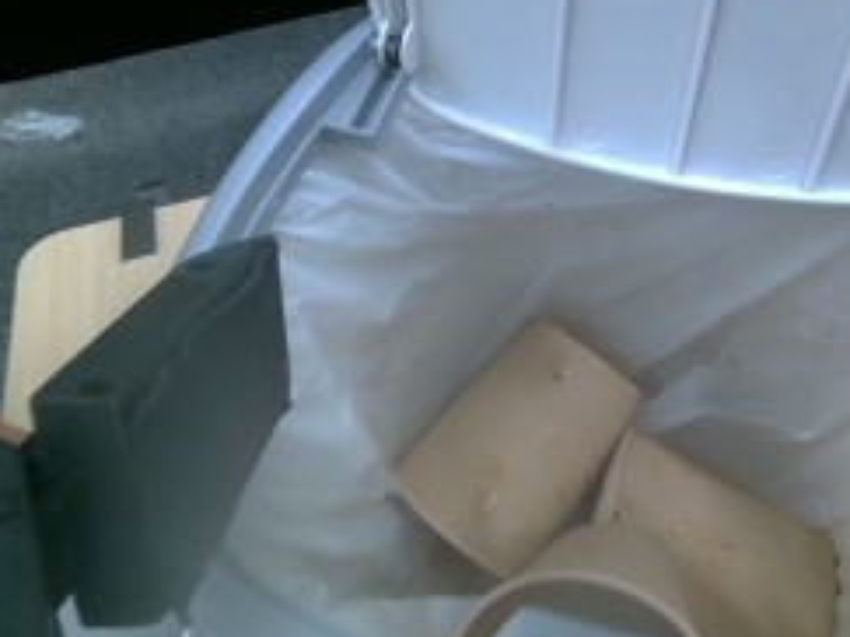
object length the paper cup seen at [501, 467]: 8.2 centimeters.
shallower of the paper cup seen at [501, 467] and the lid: The lid.
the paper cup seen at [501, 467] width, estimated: 5.8 centimeters.
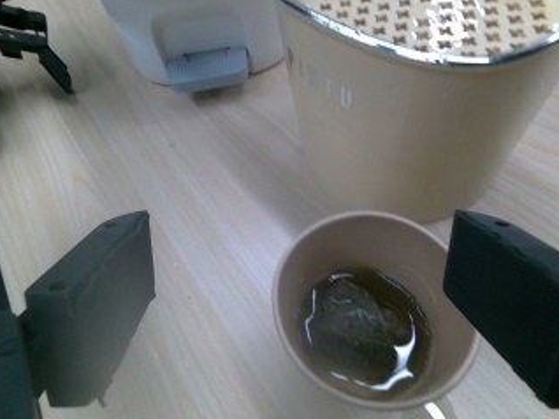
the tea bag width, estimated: 3.9 centimeters.
